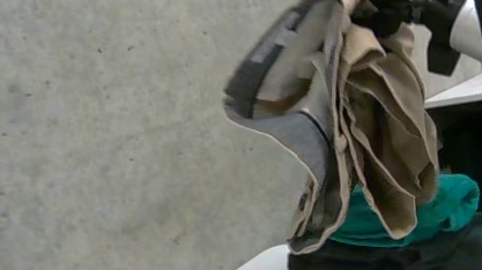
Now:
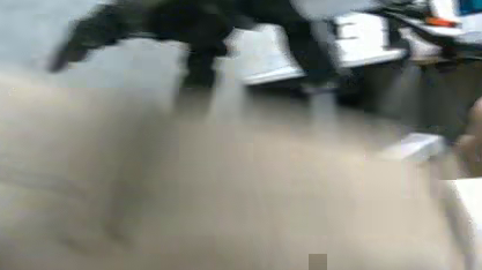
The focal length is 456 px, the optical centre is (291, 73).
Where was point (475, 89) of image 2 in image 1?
out of view
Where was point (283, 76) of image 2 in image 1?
[460, 99]
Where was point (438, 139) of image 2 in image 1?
out of view
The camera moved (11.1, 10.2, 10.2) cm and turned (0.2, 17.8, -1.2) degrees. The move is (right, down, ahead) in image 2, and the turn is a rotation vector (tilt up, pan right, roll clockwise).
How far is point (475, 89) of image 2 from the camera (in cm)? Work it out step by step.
Same point in image 1: out of view, so can't triangulate
Depth ~ 210.3 cm
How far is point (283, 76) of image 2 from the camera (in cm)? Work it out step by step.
Same point in image 1: (460, 99)
Lens distortion: small
Corrected for the turn = (460, 99) rotated by (-0.2, -17.8, 1.2) degrees = (311, 101)
Disparity in x = 311 - 283 = 28 px
Pixels from centre = 311 - 291 = 20 px
Depth = (focal length * move right - pixels from centre * move ahead) / disparity = (456 * 11.1 - 20 * 10.2) / 28 = (5061.6 - 204) / 28 = 4857.6 / 28 = 173.5 cm
